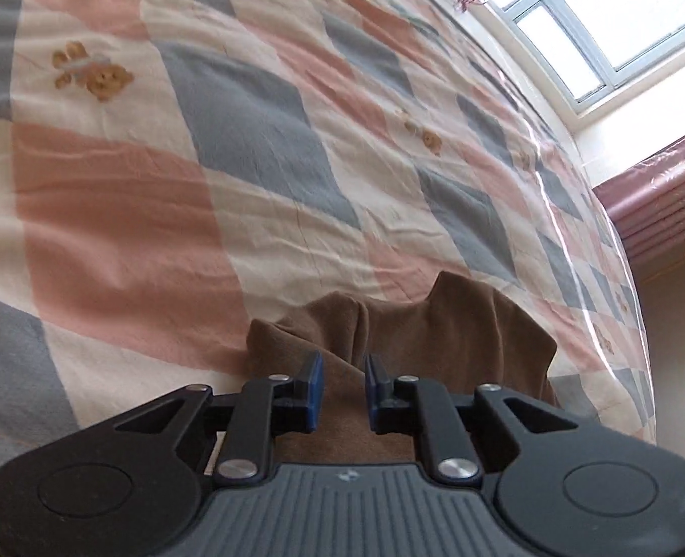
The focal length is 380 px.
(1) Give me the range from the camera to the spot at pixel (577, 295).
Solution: 572 mm.
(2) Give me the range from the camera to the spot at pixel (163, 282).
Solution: 192 mm.
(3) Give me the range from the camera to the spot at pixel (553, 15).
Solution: 1642 mm.
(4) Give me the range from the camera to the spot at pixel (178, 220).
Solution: 205 mm.
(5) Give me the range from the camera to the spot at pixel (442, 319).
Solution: 300 mm.
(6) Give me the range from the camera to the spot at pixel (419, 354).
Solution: 281 mm.
